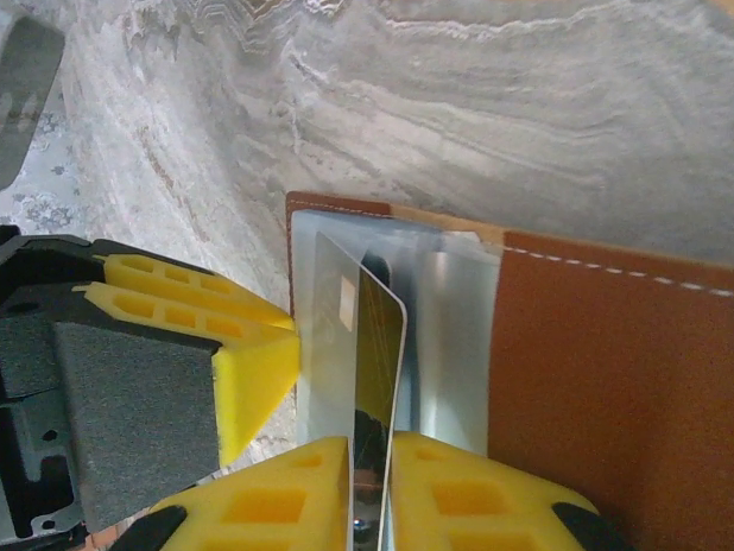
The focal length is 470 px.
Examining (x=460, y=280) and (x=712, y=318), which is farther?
(x=460, y=280)

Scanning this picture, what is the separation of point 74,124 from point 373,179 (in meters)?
0.51

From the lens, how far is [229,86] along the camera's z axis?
0.603 feet

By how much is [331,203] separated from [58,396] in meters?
0.09

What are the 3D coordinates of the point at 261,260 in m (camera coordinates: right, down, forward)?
(-0.043, -0.006, 0.189)

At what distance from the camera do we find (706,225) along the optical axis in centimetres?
6.8

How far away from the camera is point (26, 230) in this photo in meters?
0.56

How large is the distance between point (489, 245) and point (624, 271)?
2.5 centimetres

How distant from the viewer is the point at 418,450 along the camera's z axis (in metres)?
0.08

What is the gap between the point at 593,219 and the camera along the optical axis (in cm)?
8.1

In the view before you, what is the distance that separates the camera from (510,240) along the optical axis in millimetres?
83

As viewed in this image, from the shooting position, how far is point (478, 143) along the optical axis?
97mm

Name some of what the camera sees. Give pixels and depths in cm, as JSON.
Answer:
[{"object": "card", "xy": [368, 337], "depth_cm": 11.3}]

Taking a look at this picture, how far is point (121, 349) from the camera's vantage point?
10.3 centimetres

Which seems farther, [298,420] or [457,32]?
[298,420]

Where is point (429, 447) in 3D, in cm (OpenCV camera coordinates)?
(1.1, 3.1, 8.2)

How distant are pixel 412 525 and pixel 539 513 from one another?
0.02 m
